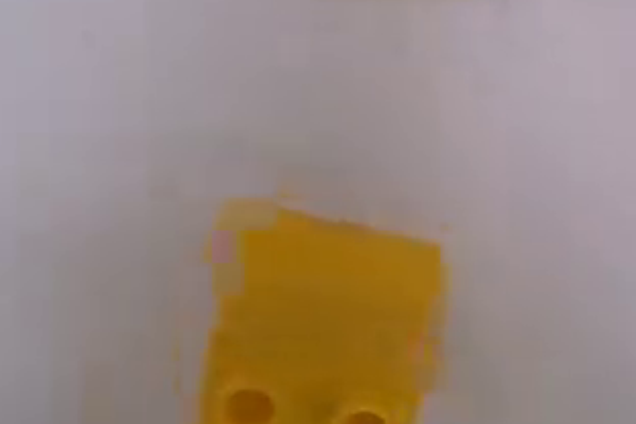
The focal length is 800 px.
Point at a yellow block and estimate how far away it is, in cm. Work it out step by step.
Pixel: (306, 400)
Endpoints: (200, 387), (415, 421)
Apparent span = √((415 − 200)² + (421 − 387)²) = 218 px
Physical span ≈ 3.0 cm
Distance from the camera = focal length × physical span / apparent span = 800 × 3.0 / 218 = 11.0 cm
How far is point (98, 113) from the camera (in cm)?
12.0
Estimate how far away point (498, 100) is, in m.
0.125
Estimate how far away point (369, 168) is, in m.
0.125
